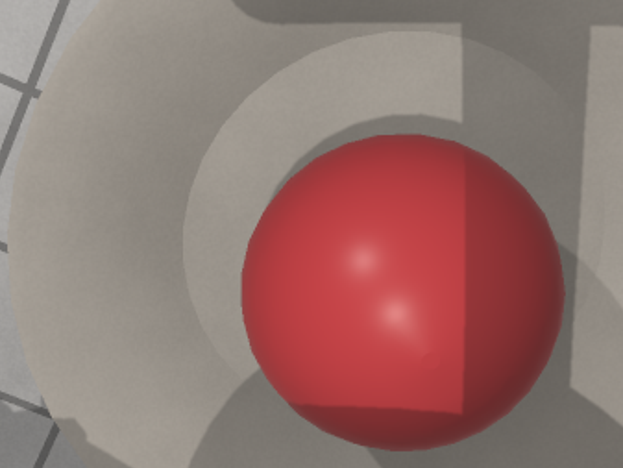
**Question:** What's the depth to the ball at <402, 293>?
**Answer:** 6.8 in

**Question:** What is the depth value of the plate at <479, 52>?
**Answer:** 8.6 in

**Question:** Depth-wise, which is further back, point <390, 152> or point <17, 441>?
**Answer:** point <17, 441>

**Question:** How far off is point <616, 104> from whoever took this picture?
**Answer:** 8.7 in

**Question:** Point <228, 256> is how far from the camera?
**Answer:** 8.9 in

